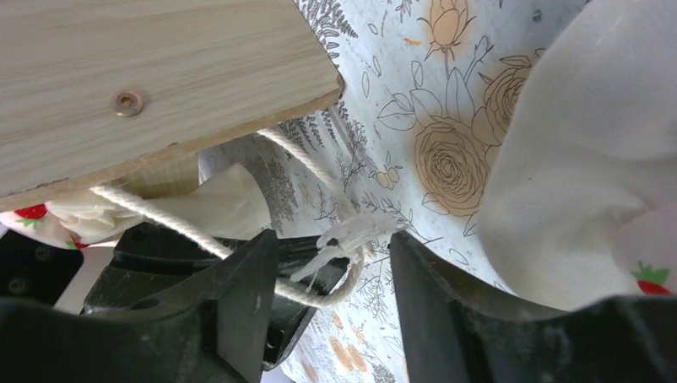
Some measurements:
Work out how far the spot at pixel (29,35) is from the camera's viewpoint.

143 millimetres.

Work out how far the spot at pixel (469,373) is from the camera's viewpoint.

61 millimetres.

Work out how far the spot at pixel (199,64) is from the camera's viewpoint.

163 millimetres.

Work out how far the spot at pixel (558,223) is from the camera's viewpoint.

90 millimetres.

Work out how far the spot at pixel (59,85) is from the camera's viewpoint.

140 millimetres.

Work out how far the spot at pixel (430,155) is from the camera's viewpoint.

156 millimetres.

